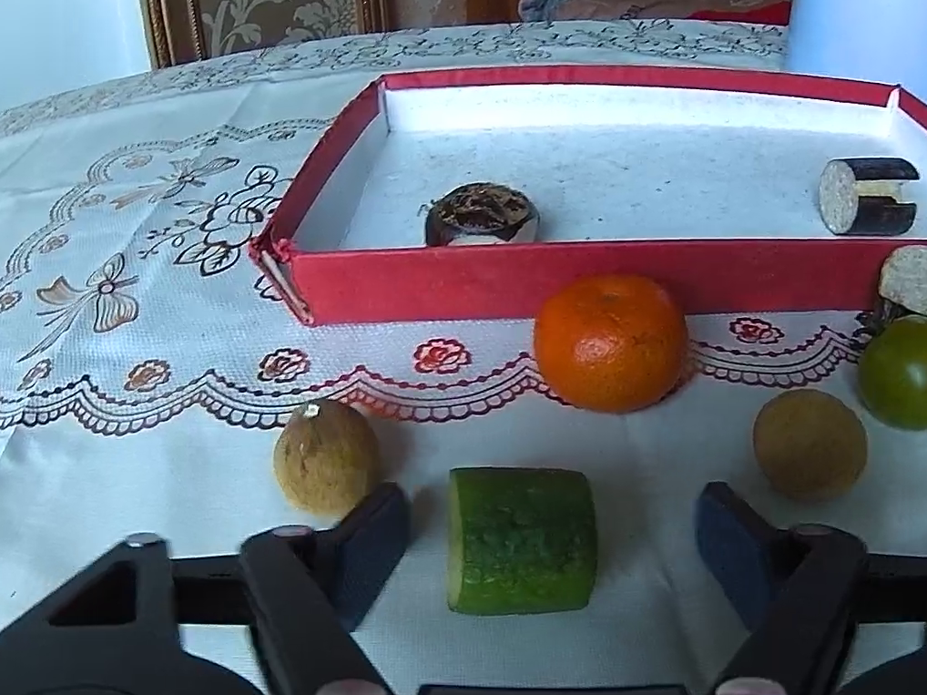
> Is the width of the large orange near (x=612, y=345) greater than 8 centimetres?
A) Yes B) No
B
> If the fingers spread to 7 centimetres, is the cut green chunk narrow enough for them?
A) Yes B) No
A
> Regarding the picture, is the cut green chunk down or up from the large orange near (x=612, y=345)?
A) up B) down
B
